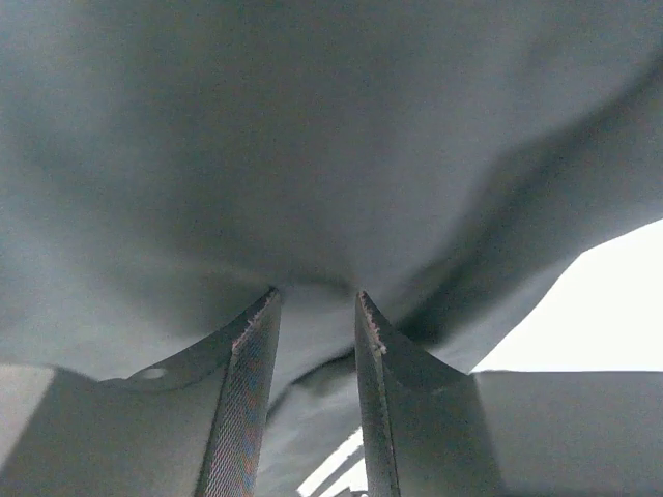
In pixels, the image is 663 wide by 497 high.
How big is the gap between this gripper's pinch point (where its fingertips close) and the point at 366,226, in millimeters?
33

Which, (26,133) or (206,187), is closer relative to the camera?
(26,133)

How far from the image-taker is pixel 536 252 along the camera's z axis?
6.24 inches

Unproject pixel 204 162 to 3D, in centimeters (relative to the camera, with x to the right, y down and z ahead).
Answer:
(-3.4, -2.4, 10.8)

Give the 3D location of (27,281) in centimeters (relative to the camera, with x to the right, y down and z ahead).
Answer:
(-8.8, 0.8, 11.6)

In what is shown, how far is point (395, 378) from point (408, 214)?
7.7cm

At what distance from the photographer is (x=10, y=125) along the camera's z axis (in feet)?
0.293

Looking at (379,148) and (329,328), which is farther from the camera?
(329,328)

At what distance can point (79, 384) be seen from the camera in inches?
1.47

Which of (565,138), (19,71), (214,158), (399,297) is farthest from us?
(399,297)

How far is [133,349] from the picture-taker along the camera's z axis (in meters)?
0.147

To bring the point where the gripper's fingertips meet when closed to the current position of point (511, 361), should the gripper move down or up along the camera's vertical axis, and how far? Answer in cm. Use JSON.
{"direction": "down", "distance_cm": 4.8}

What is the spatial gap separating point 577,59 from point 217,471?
0.138 m

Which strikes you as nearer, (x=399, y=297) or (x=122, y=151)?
(x=122, y=151)

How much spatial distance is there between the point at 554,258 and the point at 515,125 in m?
0.062

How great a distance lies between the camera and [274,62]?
9.7 cm

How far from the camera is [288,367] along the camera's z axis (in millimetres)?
182

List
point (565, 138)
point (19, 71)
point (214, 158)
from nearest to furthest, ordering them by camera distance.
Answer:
point (19, 71) < point (214, 158) < point (565, 138)

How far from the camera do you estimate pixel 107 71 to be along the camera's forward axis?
0.088m

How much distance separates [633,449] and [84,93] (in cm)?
10.9

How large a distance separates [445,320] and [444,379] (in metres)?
0.112

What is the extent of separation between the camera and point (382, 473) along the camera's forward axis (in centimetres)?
6.8

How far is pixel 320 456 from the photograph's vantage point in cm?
26.0

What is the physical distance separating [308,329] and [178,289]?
56 millimetres

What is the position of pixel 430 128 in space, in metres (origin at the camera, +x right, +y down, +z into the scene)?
(0.029, -0.037, 0.121)

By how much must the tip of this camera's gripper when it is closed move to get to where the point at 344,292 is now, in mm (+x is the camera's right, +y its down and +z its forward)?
(11, -1, 9)

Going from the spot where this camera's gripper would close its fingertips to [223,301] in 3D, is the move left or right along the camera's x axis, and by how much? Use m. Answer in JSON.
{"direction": "left", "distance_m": 0.032}
